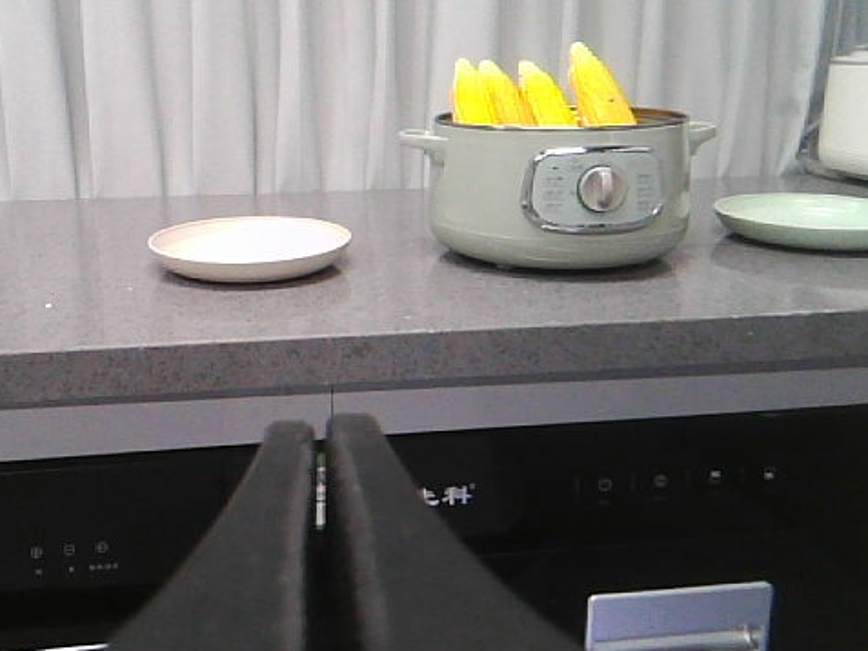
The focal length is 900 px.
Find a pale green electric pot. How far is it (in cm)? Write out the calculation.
Pixel: (548, 199)
Endpoints: (431, 192), (687, 187)
Size in pixels = √((687 − 431)² + (192 − 187)²) = 256 px
Real size ≈ 22.9 cm
Depth = focal length × real size ÷ size in pixels = 900 × 22.9 ÷ 256 = 80.5 cm
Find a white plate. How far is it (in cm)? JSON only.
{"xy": [246, 246], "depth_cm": 94.8}
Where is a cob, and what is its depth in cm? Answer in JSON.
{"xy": [601, 104], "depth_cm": 89.1}
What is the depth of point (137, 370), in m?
0.662
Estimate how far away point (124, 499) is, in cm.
68.8
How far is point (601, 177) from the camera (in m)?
0.776
